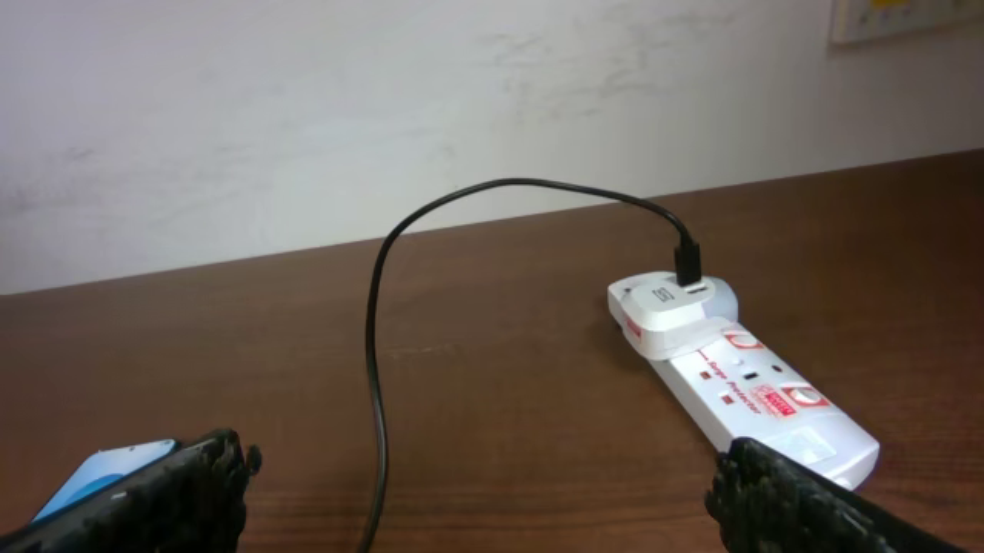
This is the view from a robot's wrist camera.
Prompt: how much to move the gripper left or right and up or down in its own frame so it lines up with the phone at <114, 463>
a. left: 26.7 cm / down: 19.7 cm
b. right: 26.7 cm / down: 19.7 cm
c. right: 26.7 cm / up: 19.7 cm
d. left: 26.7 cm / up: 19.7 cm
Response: a. left: 26.7 cm / down: 19.7 cm

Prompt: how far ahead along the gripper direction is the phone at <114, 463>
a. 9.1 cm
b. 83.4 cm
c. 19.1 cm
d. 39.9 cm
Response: c. 19.1 cm

